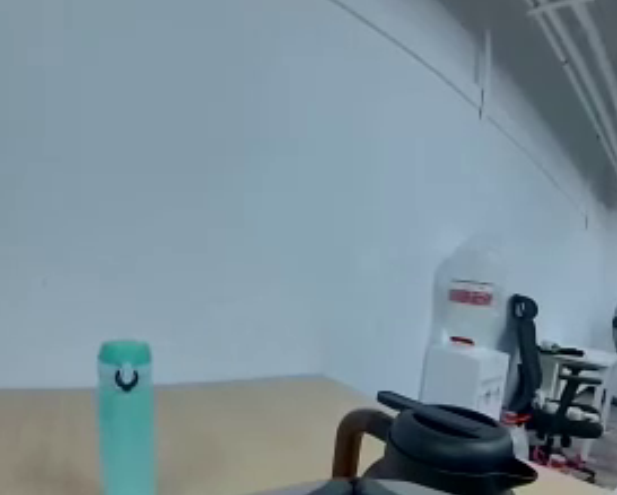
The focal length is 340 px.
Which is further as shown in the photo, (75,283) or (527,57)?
(527,57)

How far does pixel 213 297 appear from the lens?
3.317 feet

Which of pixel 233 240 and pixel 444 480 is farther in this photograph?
pixel 233 240

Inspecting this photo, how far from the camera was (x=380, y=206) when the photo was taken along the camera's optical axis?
1417 mm

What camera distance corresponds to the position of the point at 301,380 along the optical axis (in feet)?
3.492

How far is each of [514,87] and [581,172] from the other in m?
1.897

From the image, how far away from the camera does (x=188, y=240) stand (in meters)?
0.986

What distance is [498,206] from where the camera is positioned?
1.998 metres

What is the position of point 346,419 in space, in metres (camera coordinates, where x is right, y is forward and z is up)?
(0.035, 0.301, -0.165)

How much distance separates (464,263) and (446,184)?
430 mm

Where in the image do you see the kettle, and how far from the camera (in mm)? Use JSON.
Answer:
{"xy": [441, 446], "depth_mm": 193}

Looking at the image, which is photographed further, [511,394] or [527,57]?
[527,57]

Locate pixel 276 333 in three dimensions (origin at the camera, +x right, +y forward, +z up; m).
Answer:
(-0.109, 1.117, -0.282)

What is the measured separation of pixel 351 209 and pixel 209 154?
559 millimetres

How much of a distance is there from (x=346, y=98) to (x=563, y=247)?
2714mm

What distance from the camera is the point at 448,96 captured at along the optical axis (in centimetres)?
174.1

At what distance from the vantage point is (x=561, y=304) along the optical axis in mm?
2743

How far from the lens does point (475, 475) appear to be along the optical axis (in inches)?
7.01
